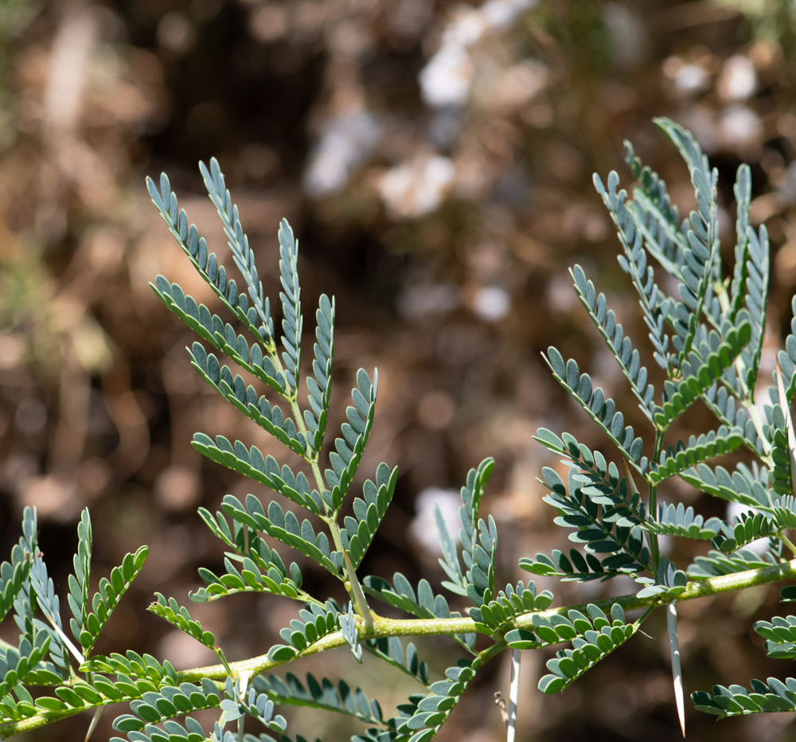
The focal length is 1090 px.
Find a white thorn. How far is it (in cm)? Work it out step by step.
Position in the image: (676, 661)
Edges: (671, 602), (684, 736)
Span in pixels = √((684 - 671)² + (736 - 602)²) = 135 px
True span ≈ 1.8 cm
Distance = focal length × true span / span in pixels = 1090 × 1.8 / 135 = 14.5 cm
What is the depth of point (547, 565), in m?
0.148
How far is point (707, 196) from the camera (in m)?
0.152
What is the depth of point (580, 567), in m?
0.151
